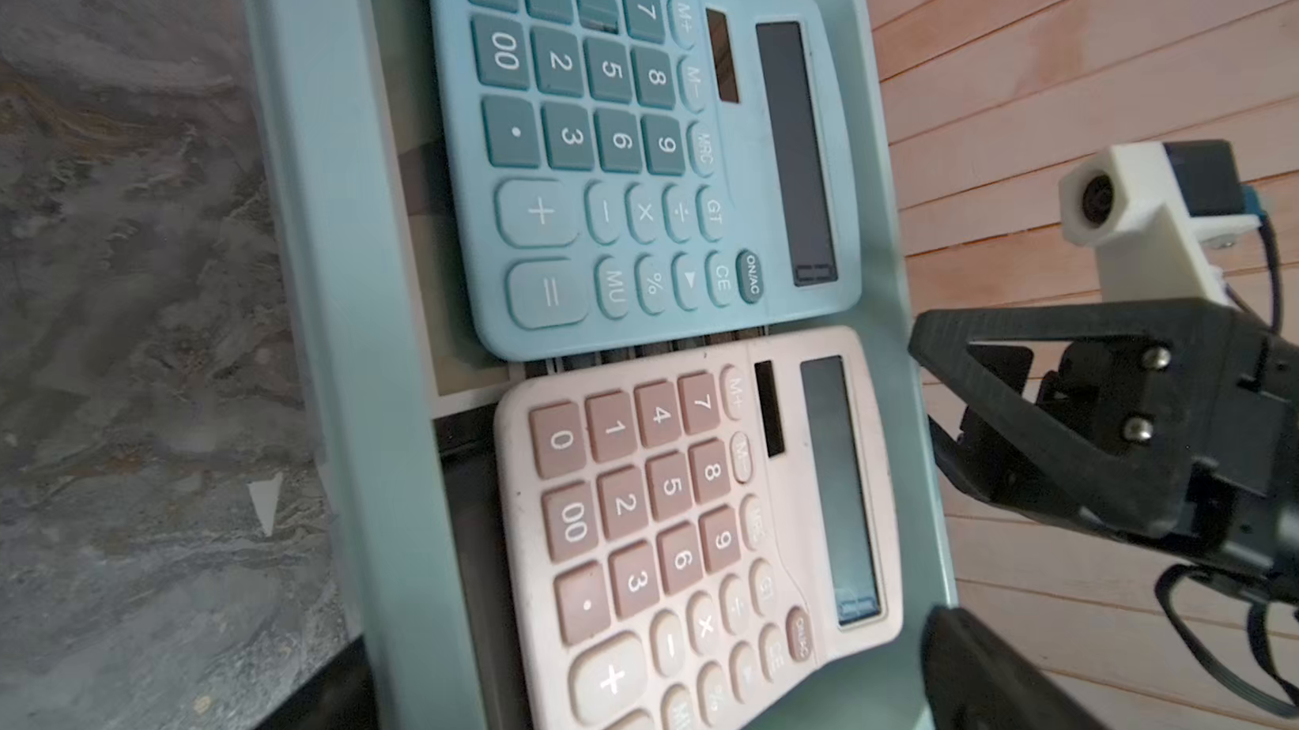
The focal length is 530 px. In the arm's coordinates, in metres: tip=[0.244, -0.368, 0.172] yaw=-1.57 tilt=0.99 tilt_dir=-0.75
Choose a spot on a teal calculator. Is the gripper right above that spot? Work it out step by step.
Teal calculator: at (624, 132)
Where the gripper would land: (550, 589)
Error right in the image ≈ 0.016 m
Error up in the image ≈ 0.111 m
Image right, in the arm's axes = (cos(yaw), sin(yaw)) = (cos(-1.57), sin(-1.57)) = (0.001, -1.000)
Image up, in the arm's axes = (-sin(yaw), cos(yaw)) = (1.000, 0.001)
Move = error right × image right + error up × image up = 0.016 × (0.001, -1.000) + 0.111 × (1.000, 0.001) = (0.111, -0.016) m
Goal = tip + move = (0.244, -0.368) + (0.111, -0.016) = (0.355, -0.384) m
Distance to move = √(0.111² + (-0.016)²) = 0.112 m
Lined up (within 0.02 m)? 0.112 ≥ 0.02, so no
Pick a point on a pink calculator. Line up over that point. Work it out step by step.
Pink calculator: at (689, 543)
Where the gripper would land: (550, 589)
Error right in the image ≈ 0.039 m
Error up in the image ≈ 0.005 m
Image right, in the arm's axes = (cos(yaw), sin(yaw)) = (cos(-1.57), sin(-1.57)) = (0.001, -1.000)
Image up, in the arm's axes = (-sin(yaw), cos(yaw)) = (1.000, 0.001)
Move = error right × image right + error up × image up = 0.039 × (0.001, -1.000) + 0.005 × (1.000, 0.001) = (0.005, -0.039) m
Goal = tip + move = (0.244, -0.368) + (0.005, -0.039) = (0.249, -0.407) m
Distance to move = √(0.005² + (-0.039)²) = 0.039 m
Already lined up (within 0.02 m)? 0.039 ≥ 0.02, so no
